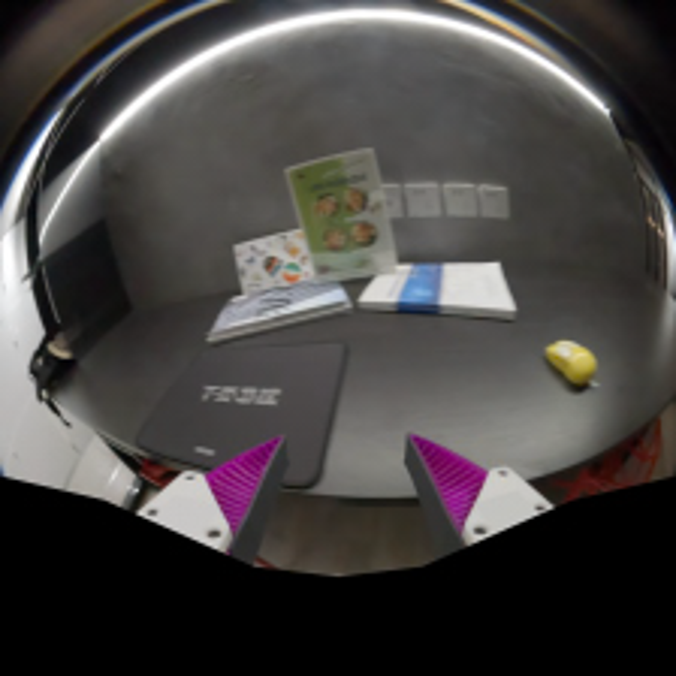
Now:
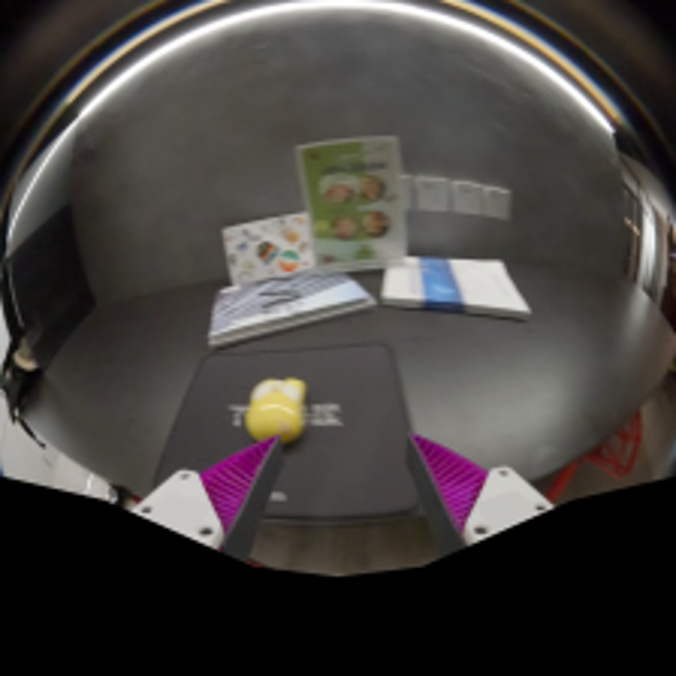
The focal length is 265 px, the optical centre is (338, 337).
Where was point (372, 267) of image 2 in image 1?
[364, 275]
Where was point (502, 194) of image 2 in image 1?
[497, 192]
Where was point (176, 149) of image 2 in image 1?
[191, 176]
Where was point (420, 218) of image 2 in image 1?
[413, 225]
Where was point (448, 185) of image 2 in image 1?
[438, 189]
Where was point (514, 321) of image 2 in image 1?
[498, 321]
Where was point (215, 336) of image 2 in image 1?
[212, 334]
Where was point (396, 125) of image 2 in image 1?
[379, 136]
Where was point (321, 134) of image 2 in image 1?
[311, 154]
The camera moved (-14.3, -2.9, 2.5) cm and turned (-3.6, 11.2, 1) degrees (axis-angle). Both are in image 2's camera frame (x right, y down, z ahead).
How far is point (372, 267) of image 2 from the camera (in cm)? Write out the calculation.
Match in image 1: (364, 275)
Lens distortion: small
Without the rotation = (364, 275) rotated by (3.6, -11.2, -1) degrees = (311, 257)
Shift in x = 311 - 372 = -61 px
Pixels from centre = 311 - 338 = -27 px
Depth = (focal length * move right - pixels from centre * move ahead) / shift = (265 * (-14.3) - (-27) * 2.5) / (-61) = (-3789.5 - (-67.5)) / (-61) = -3722 / (-61) = 61.0 cm
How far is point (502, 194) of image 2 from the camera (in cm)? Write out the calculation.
Match in image 1: (497, 192)
Lens distortion: too large to triangulate
Estimated depth ~ 54.3 cm
